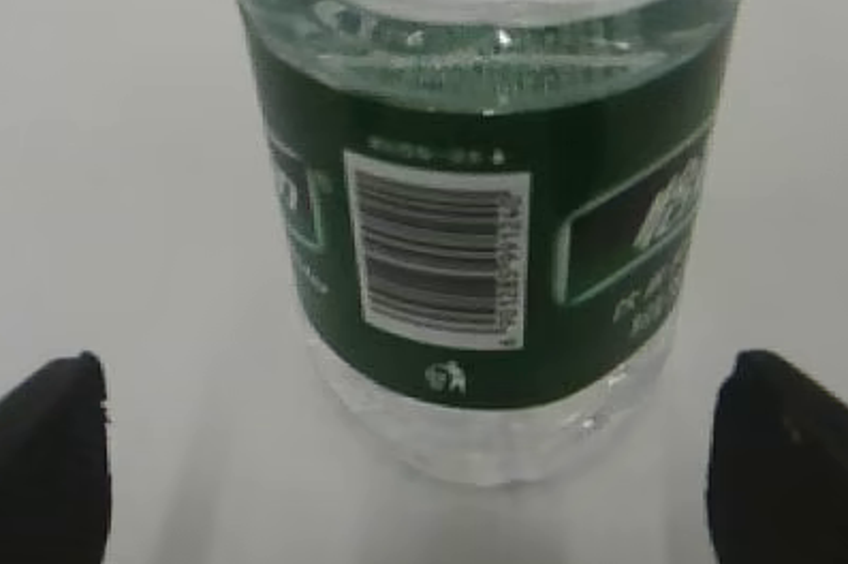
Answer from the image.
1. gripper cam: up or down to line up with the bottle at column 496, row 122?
Up
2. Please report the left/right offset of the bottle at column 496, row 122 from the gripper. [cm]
1.0 centimetres right
